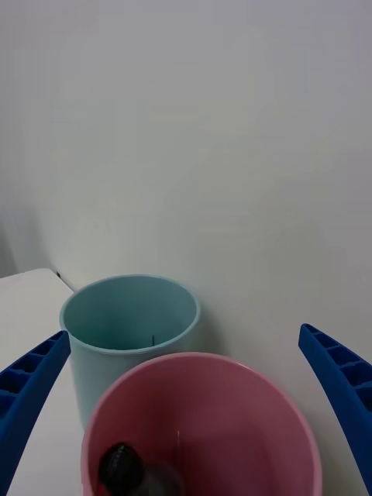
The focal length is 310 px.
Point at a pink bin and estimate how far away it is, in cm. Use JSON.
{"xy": [216, 424], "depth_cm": 30.6}
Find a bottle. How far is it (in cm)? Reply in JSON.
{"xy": [120, 469], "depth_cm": 22.4}
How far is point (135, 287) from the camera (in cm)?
44.5
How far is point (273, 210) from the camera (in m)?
0.31
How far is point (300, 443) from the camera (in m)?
0.22
